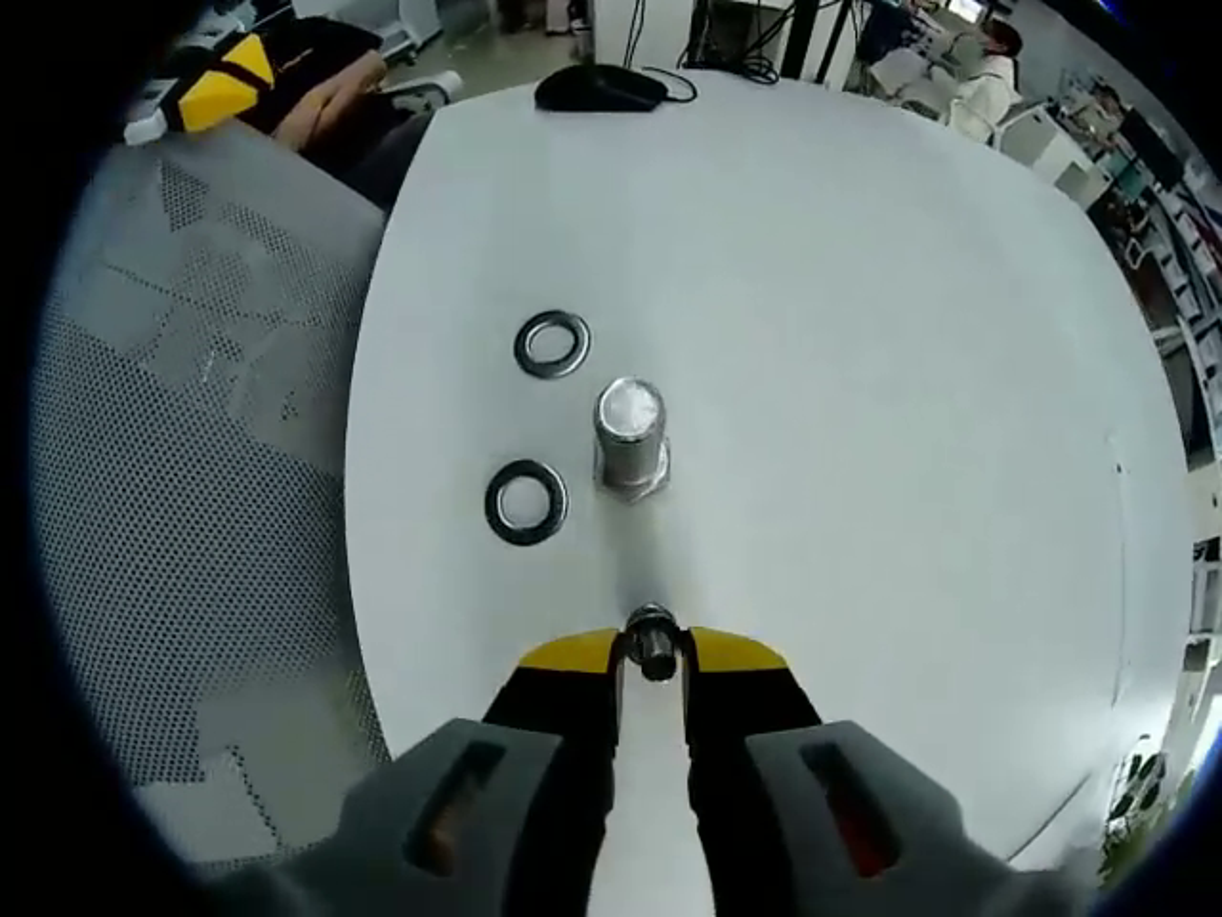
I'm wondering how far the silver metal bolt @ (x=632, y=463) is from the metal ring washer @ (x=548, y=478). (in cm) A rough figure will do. Roughly 6 cm.
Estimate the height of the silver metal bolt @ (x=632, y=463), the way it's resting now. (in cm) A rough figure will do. It stands 7 cm high.
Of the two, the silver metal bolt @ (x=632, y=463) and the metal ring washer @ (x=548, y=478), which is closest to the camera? The silver metal bolt is closest.
